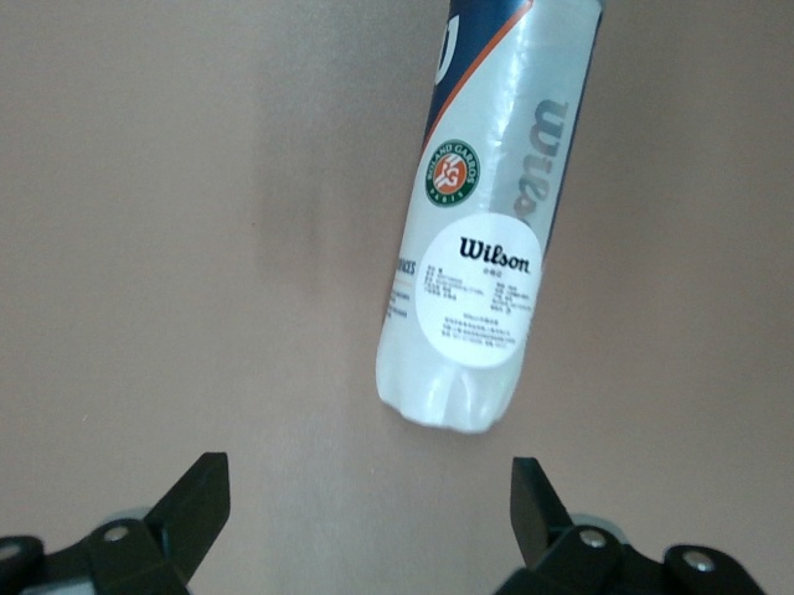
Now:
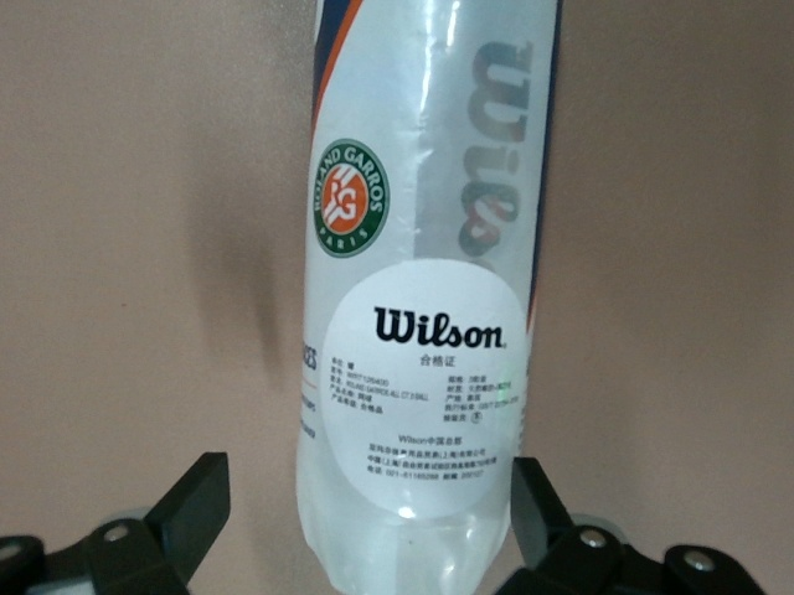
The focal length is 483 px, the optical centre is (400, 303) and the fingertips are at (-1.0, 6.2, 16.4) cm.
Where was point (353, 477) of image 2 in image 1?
[431, 338]
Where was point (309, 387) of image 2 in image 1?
[405, 285]
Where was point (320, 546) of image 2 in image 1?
[398, 386]
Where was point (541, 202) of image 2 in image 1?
[560, 192]
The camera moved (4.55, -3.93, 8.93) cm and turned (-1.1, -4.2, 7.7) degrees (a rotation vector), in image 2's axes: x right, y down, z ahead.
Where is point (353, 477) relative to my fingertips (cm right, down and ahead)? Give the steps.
In image 1: (431, 338)
Lens distortion: small
Without the rotation = (431, 338) rotated by (1.1, 4.2, -7.7) degrees = (470, 322)
Parallax in y = 322 − 477 = -155 px
Pixels from centre = 322 − 303 = 19 px
Depth = (focal length × move down − pixels from centre × move ahead) / parallax = (483 × (-3.93) − 19 × 8.93) / (-155) = (-1898.19 − 169.67) / (-155) = -2067.86 / (-155) = 13.3 cm
Right of the camera = (x − centre x) × depth / focal length = (353 − 400) × 13.3 / 483 = -1.3 cm
Down from the camera = (y − centre y) × depth / focal length = (477 − 303) × 13.3 / 483 = 4.8 cm
From the fingertips = (right, down, depth) − fingertips = (-1.3, 4.8, 13.3) − (-1.0, 6.2, 16.4) = (-0.3, -1.4, -3.1) cm
Between the fingers? maybe
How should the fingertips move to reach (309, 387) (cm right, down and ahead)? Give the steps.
In image 1: (405, 285)
Lens distortion: small
Without the rotation = (405, 285) rotated by (1.1, 4.2, -7.7) degrees = (437, 273)
Parallax in x = 437 − 309 = 128 px
Pixels from centre = 437 − 400 = 37 px
Depth = (focal length × move right − pixels from centre × move ahead) / parallax = (483 × 4.55 − 37 × 8.93) / 128 = (2197.65 − 330.41) / 128 = 1867.24 / 128 = 14.6 cm
Right of the camera = (x − centre x) × depth / focal length = (309 − 400) × 14.6 / 483 = -2.8 cm
Down from the camera = (y − centre y) × depth / focal length = (387 − 303) × 14.6 / 483 = 2.5 cm
From the fingertips = (right, down, depth) − fingertips = (-2.8, 2.5, 14.6) − (-1.0, 6.2, 16.4) = (-1.8, -3.7, -1.8) cm
Between the fingers? no
